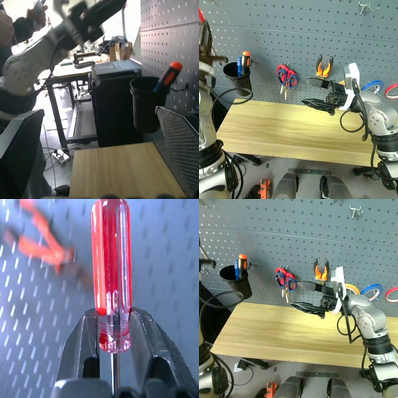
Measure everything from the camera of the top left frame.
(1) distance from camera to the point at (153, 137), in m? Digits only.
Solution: 0.605
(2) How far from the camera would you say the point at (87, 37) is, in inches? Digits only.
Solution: 10.3
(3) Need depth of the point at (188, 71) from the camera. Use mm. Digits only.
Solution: 324
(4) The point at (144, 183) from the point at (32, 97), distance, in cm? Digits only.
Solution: 36.8
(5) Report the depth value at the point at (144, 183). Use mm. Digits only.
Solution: 446
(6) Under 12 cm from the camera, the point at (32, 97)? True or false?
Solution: false
